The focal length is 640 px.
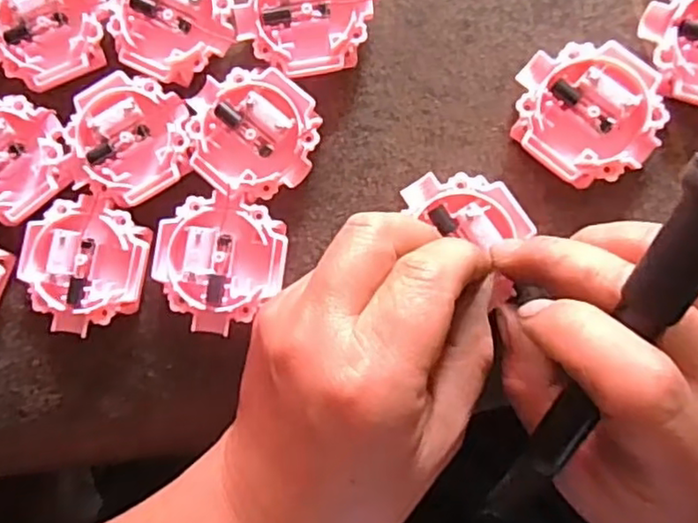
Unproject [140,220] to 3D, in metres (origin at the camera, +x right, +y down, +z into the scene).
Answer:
(-0.087, -0.017, 0.258)

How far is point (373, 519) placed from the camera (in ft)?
0.742

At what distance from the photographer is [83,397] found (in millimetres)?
277

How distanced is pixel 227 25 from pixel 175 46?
24 mm

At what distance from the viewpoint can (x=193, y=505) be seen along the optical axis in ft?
0.802

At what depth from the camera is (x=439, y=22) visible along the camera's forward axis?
259 millimetres

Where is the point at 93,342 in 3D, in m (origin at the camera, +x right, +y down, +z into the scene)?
(-0.109, 0.033, 0.269)

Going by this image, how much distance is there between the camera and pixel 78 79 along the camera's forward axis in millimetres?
262

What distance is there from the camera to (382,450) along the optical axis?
0.663 ft

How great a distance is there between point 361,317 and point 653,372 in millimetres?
80

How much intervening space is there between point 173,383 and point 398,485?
109mm

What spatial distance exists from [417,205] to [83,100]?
0.145m

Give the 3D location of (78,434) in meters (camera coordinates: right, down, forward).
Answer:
(-0.122, 0.076, 0.290)

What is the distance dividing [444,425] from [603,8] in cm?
17.5

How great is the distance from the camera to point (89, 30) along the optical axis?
251 mm

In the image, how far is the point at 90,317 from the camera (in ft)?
0.843

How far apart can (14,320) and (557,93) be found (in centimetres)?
24.5

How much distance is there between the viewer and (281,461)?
0.211 metres
